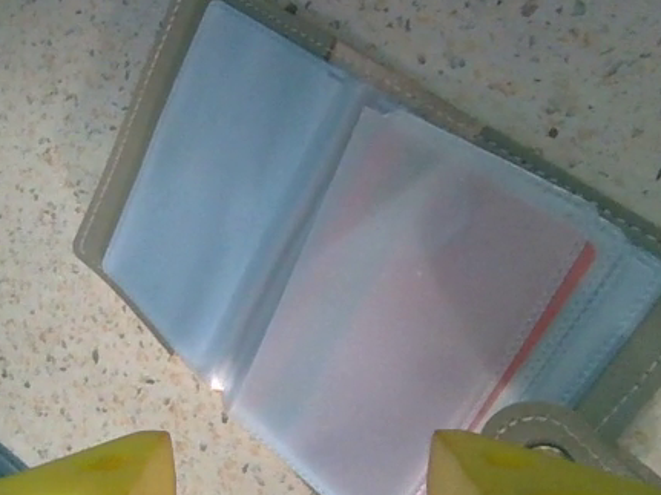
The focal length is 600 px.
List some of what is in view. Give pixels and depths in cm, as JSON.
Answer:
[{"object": "card holder", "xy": [397, 281], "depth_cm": 14.3}, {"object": "tab clasp", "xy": [551, 425], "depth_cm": 11.6}]

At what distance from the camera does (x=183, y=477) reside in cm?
19.3

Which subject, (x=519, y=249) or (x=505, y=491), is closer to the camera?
(x=505, y=491)

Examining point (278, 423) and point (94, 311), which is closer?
point (278, 423)

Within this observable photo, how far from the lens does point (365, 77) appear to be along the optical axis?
14.8 cm

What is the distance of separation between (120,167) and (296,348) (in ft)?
0.29

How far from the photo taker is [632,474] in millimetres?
110

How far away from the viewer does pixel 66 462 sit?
0.08 m

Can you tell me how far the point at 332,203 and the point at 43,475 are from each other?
9.4 cm

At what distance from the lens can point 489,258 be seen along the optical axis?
0.13m

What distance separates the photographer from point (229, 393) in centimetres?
16.9

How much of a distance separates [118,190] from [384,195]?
0.322 ft

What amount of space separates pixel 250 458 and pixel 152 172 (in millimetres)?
92

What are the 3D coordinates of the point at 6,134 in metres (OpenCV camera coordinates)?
(-0.131, -0.046, 0.234)

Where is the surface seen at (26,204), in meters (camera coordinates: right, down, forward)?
(-0.120, -0.017, 0.229)

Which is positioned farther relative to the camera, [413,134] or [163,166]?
[163,166]

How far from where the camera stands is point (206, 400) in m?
0.19

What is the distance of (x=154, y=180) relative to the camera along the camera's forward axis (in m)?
0.18
